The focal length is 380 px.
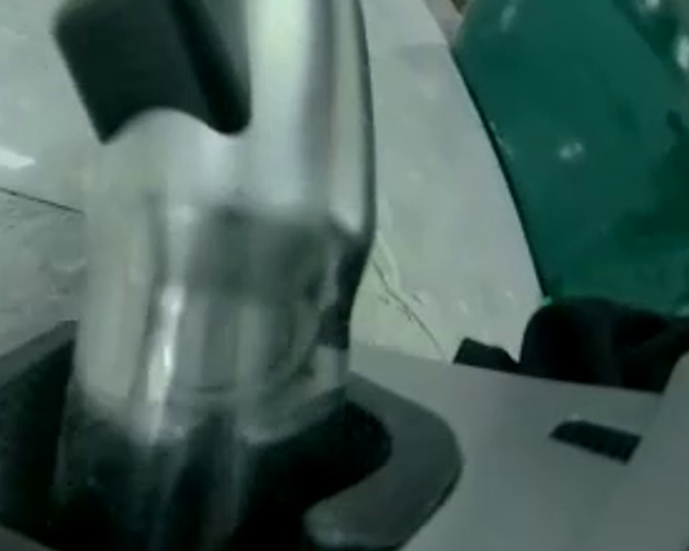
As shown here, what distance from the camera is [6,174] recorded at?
0.127 meters

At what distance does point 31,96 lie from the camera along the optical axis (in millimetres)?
137

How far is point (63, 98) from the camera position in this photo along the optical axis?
153 mm

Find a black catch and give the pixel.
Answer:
[156,43]

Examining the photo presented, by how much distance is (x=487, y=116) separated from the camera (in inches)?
39.11

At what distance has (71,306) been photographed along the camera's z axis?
0.151 m

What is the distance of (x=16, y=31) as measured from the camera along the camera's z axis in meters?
0.127

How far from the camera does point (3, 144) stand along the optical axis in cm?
12.6

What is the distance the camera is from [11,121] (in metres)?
0.128
